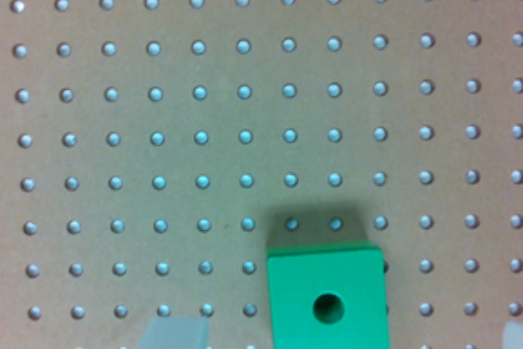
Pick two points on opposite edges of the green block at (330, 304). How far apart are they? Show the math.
Real span ≈ 5.8 cm
Opposite edges: (272, 309), (384, 300)
Apparent span = √((384 - 272)² + (309 - 300)²) = 112 px
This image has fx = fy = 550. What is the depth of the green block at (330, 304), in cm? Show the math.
Depth = focal length · real span / apparent span = 550 · 5.8 / 112 = 28.5 cm
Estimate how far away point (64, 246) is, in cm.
32.4
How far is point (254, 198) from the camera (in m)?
0.32
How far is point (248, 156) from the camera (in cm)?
31.6
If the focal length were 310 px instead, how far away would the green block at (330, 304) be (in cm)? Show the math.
Depth = focal length · real span / apparent span = 310 · 5.8 / 112 = 16.1 cm
